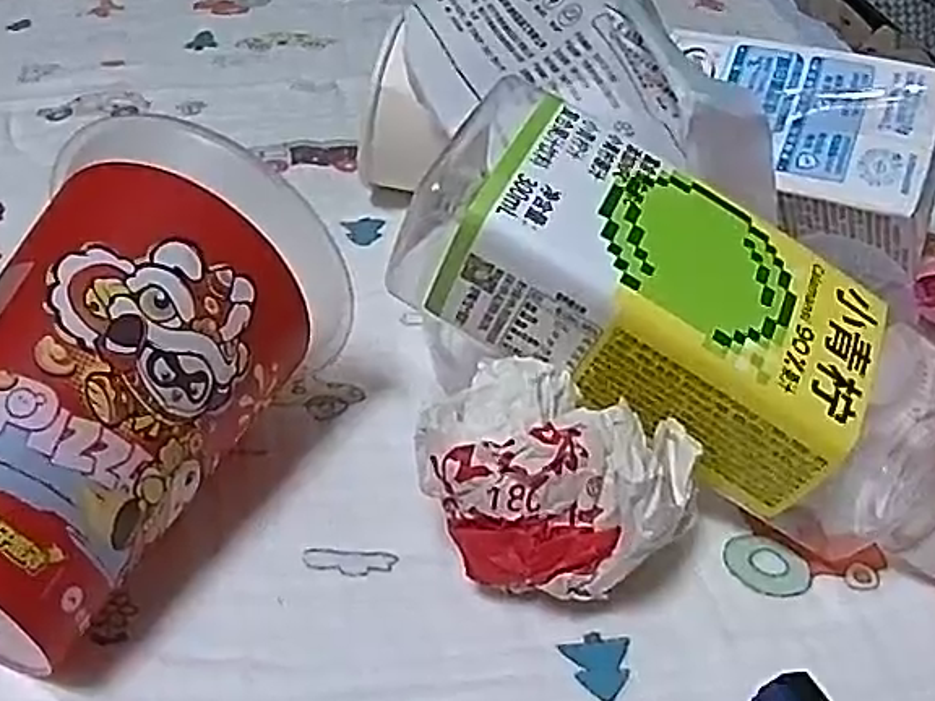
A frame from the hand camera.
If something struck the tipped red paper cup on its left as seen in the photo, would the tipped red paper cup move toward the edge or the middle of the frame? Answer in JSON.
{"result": "the middle"}
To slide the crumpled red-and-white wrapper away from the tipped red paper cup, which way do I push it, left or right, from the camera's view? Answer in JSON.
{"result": "right"}
